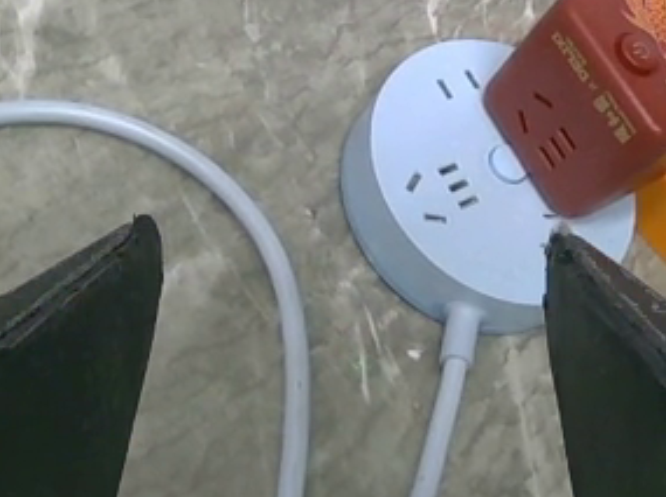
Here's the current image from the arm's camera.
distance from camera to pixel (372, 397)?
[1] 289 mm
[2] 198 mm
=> [1]
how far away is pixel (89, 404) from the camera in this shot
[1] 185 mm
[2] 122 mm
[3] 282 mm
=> [2]
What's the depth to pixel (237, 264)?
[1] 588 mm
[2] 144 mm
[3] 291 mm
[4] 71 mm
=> [3]
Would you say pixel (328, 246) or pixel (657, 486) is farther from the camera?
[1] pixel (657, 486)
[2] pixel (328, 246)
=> [2]
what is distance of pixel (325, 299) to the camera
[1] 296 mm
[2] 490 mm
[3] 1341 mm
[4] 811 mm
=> [1]
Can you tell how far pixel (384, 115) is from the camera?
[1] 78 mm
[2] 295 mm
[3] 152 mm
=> [2]
